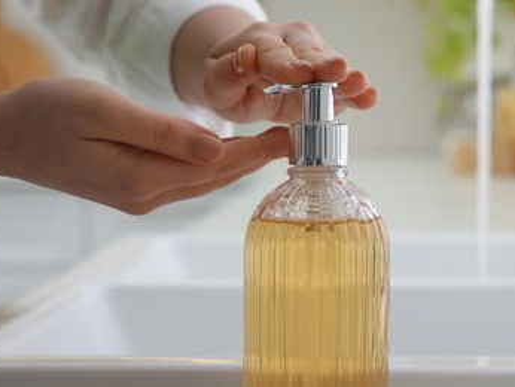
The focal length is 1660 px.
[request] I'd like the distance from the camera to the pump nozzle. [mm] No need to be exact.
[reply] Roughly 999 millimetres.
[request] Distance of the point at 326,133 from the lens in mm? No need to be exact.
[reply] Somewhere near 1000 millimetres.
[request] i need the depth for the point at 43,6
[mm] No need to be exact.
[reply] The depth is 1496 millimetres.
